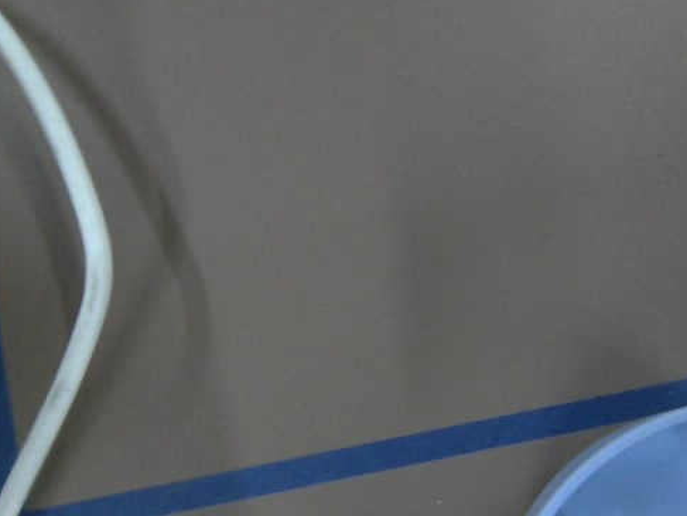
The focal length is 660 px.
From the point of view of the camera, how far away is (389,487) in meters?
0.214

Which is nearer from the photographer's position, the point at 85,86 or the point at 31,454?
the point at 31,454

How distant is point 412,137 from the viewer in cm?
22.5

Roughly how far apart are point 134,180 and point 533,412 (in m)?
0.155

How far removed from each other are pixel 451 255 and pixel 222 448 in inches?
3.95

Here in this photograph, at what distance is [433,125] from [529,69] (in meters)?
0.038

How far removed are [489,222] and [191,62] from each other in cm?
11.5

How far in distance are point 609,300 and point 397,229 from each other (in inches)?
2.97

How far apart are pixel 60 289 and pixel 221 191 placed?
63mm

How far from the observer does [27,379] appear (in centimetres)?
22.2

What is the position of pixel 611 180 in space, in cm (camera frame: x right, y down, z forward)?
(9.1, -2.7, 22.1)

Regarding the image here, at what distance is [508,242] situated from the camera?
22.1cm

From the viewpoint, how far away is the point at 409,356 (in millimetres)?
218

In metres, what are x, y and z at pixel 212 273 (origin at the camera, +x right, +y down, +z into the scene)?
(-0.044, 0.005, 0.223)

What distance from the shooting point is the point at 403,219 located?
223 millimetres

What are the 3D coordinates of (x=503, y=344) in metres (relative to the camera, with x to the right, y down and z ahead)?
(0.054, 0.029, 0.217)

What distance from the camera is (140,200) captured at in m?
0.226

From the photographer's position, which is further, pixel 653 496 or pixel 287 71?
pixel 287 71

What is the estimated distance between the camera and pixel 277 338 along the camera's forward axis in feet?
0.722

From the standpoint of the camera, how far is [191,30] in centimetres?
23.1

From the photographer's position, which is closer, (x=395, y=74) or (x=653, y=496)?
(x=653, y=496)
